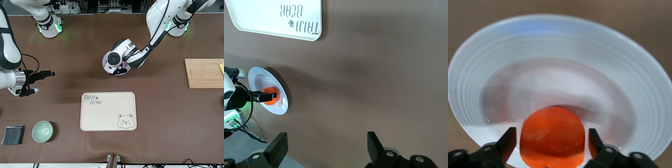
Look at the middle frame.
Input: How far is the plate at <281, 103> located from pixel <298, 137> (centimetres)?
Output: 21.9
Input: What's the camera depth reading for pixel <406, 69> (centimetres)?
Output: 29.9
Input: Is pixel <280, 149> located more distant from the camera compared to pixel <248, 125>?
Output: No.
Input: Distance from pixel <280, 149> to the orange at <274, 102> (centimetres)?
Output: 47.5
